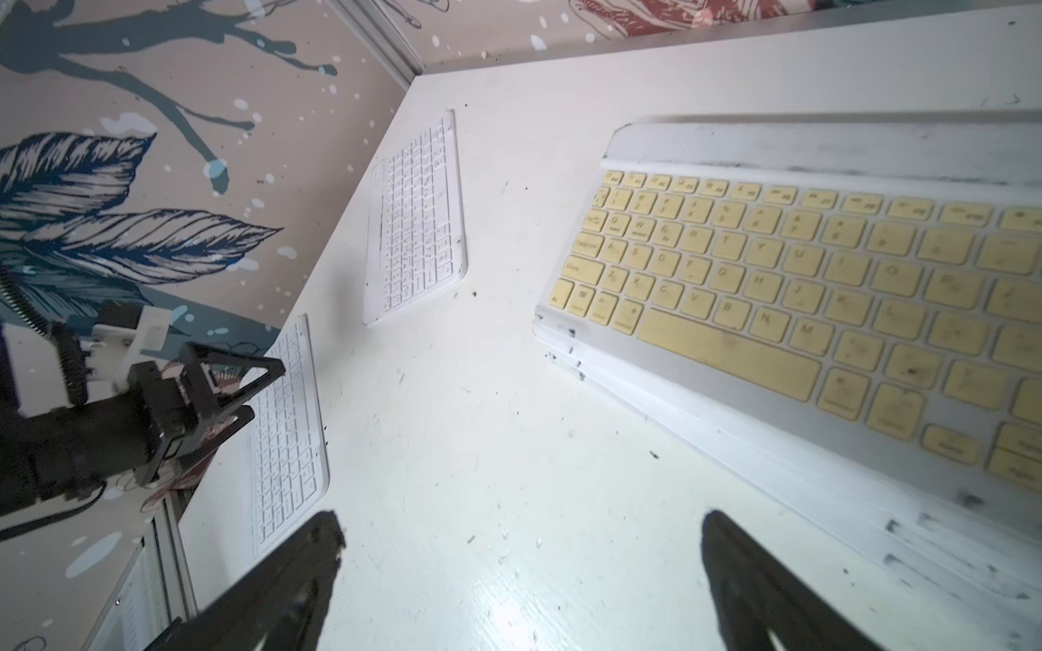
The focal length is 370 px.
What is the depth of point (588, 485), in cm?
24.0
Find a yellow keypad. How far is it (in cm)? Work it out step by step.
Location: (844, 389)
Opposite edges: (835, 414), (851, 372)
Apparent size = √((851 - 835)² + (414 - 372)²) = 45 px
Actual size ≈ 1.9 cm
Depth = focal length × actual size / apparent size = 370 × 1.9 / 45 = 15.6 cm
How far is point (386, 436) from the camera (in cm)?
35.2
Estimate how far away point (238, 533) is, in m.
0.427
